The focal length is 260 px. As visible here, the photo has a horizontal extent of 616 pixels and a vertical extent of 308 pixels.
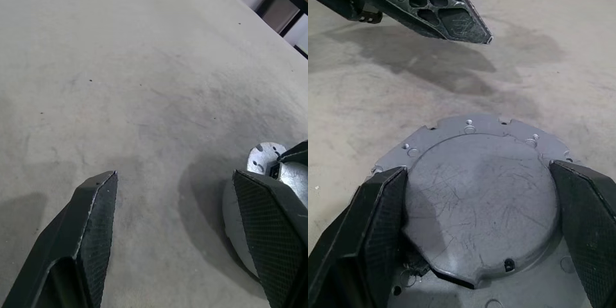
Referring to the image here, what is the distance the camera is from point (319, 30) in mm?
213

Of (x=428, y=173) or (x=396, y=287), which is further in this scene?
(x=428, y=173)

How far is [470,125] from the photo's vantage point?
12.3 centimetres

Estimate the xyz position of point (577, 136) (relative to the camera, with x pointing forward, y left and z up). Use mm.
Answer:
(155, -67, 10)

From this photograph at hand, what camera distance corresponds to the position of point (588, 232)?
0.075m

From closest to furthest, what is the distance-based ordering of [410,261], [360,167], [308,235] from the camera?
1. [410,261]
2. [308,235]
3. [360,167]

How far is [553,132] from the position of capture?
0.156m

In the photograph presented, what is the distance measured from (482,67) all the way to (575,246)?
14.7 cm

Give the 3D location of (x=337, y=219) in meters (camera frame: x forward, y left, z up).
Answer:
(0.069, 0.033, -0.017)

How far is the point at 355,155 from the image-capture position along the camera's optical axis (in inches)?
5.38

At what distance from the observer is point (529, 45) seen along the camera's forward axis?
216mm

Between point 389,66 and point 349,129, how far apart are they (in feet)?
0.213

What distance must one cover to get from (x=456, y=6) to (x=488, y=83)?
0.171ft

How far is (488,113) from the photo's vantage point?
6.48 inches

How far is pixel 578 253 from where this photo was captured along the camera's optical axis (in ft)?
0.263

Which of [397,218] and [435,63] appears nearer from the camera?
[397,218]

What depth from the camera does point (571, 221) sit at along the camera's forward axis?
0.283ft

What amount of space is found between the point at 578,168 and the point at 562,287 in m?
0.039

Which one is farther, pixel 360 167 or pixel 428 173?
pixel 360 167

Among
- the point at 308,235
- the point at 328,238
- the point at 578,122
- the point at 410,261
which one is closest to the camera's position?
the point at 328,238

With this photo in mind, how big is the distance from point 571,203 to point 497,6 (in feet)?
0.786

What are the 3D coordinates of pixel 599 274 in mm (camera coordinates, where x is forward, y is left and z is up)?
(69, -36, -31)

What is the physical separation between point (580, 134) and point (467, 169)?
8.7 centimetres
